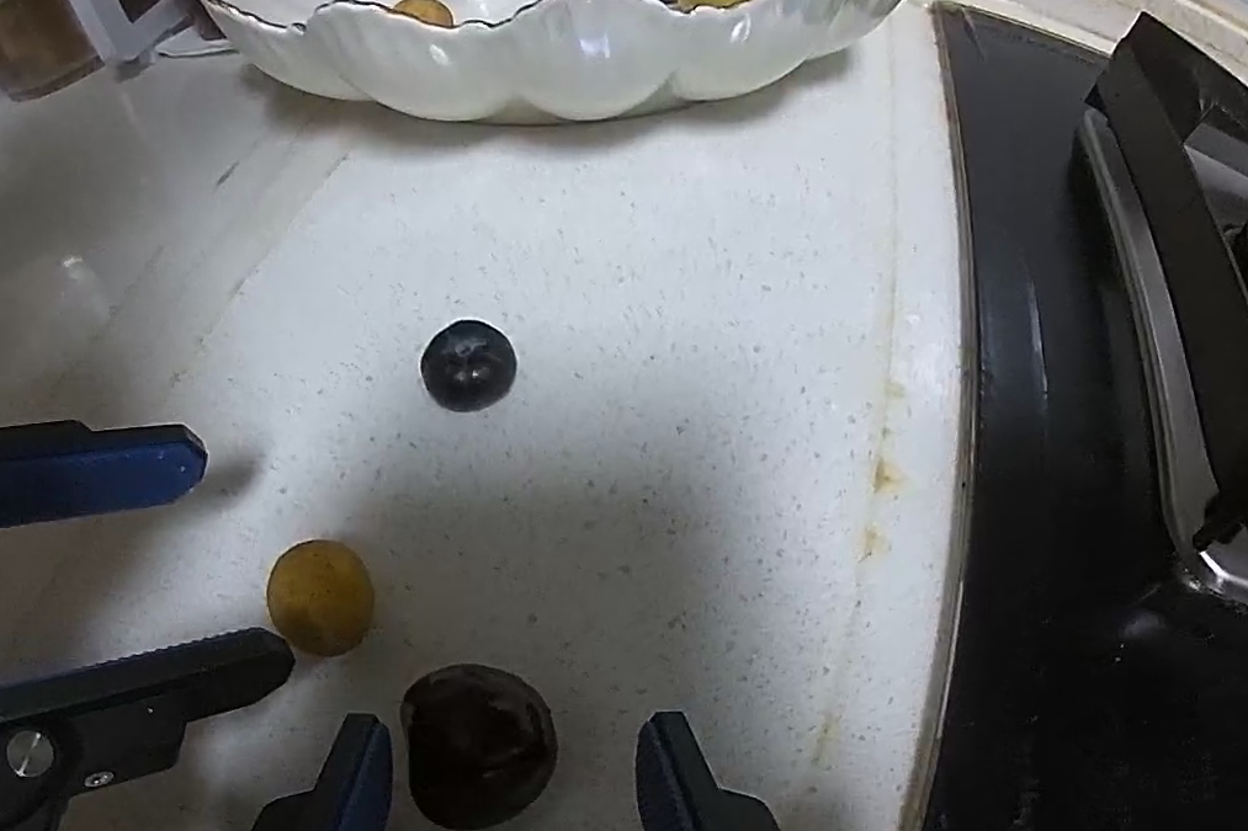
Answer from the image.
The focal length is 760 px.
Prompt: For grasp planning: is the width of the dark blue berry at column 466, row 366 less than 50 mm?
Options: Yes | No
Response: Yes

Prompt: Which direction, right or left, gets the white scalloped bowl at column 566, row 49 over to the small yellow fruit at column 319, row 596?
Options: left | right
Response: left

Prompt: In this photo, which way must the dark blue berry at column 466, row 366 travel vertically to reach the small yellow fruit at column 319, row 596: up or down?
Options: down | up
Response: down

